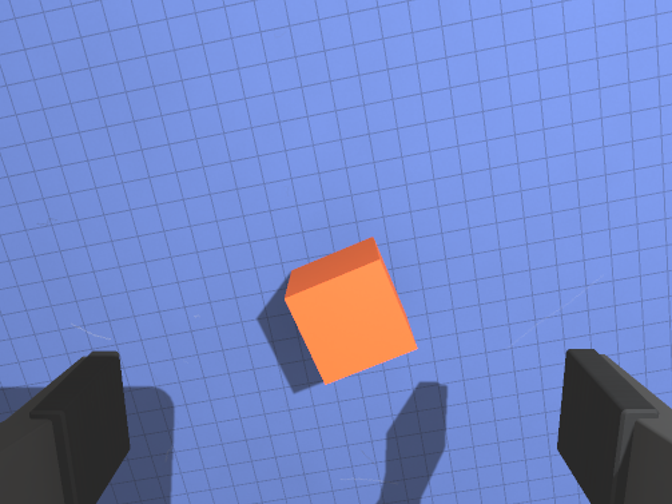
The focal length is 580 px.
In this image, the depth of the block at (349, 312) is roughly 16 cm.
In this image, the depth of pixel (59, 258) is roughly 18 cm.
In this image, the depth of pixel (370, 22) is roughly 17 cm.
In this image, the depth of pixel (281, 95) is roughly 17 cm.
